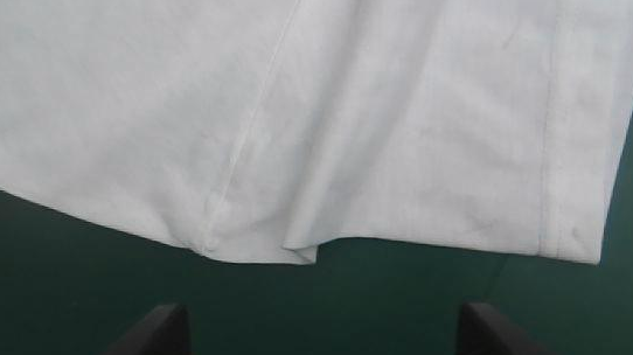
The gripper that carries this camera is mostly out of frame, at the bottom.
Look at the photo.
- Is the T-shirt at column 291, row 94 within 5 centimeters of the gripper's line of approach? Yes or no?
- Yes.
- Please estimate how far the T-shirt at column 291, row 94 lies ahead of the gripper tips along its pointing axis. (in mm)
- 122 millimeters.
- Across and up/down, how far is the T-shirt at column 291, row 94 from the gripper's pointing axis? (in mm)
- Left: 10 millimeters, then up: 30 millimeters.
